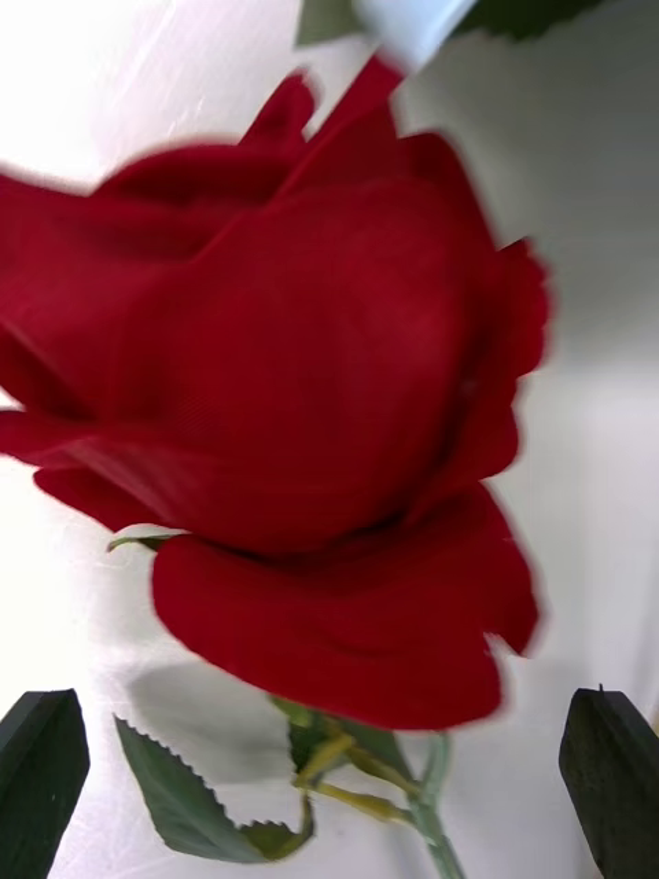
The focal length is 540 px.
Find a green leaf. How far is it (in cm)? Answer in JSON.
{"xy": [315, 19], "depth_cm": 10.4}
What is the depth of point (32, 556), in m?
0.117
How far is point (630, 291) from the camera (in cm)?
11.8
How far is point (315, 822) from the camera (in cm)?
13.4
